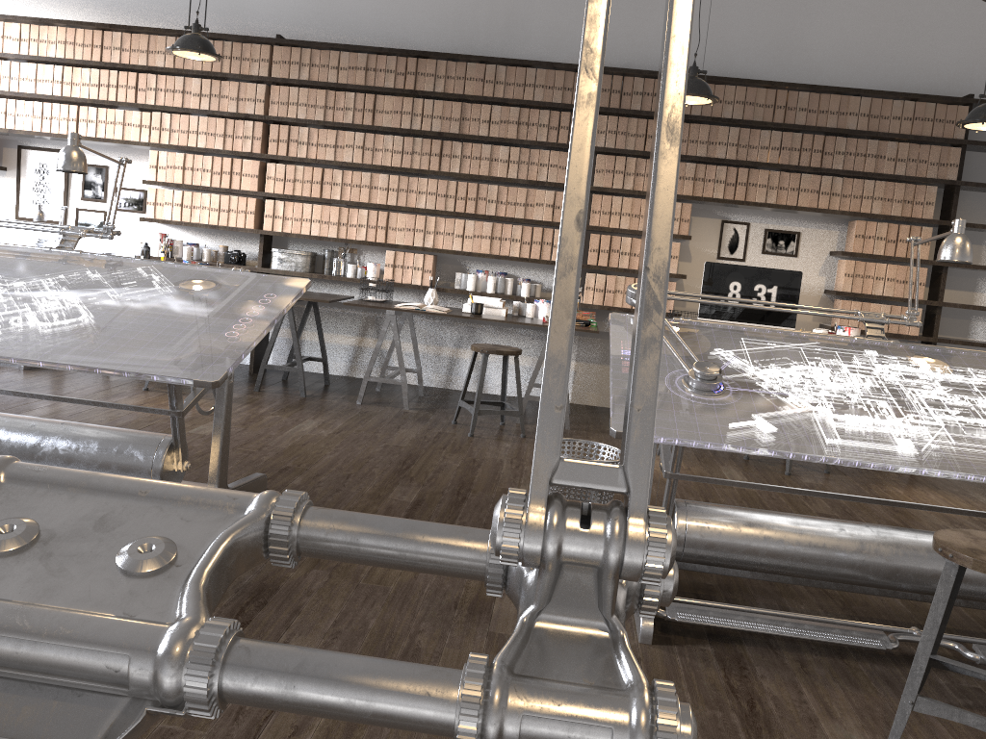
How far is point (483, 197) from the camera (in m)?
6.10
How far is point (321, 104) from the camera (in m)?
6.14
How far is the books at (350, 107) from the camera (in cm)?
616.2
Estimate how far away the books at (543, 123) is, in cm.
604.6
